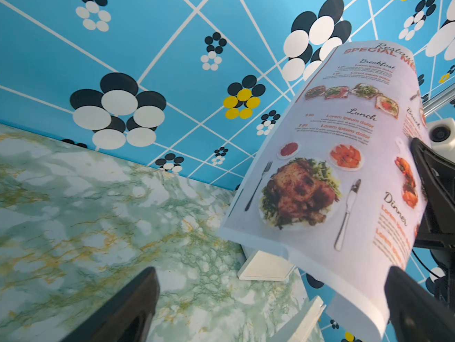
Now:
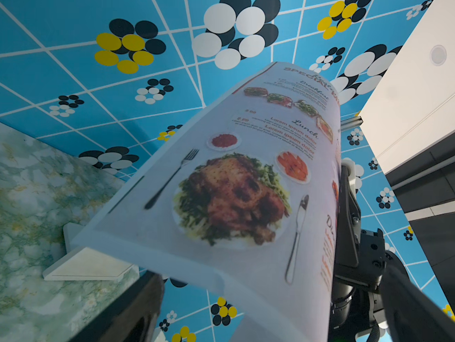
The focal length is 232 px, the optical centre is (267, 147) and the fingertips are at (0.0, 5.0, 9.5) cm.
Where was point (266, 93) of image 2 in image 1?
[324, 90]
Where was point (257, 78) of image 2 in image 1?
[317, 76]
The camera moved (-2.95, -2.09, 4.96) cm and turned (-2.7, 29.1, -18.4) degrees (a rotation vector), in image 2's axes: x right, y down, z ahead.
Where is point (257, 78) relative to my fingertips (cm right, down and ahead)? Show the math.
Same point in image 1: (317, 76)
Lens distortion: small, but non-square pixels can throw off triangulation
Estimated depth ≈ 20.6 cm
Right of the camera ≈ -0.8 cm
Down from the camera ≈ -5.7 cm
From the fingertips = (right, down, depth) - fingertips = (-0.8, -5.7, 20.6) - (0.0, 5.0, 9.5) = (-0.8, -10.7, 11.1) cm
Between the fingers? no
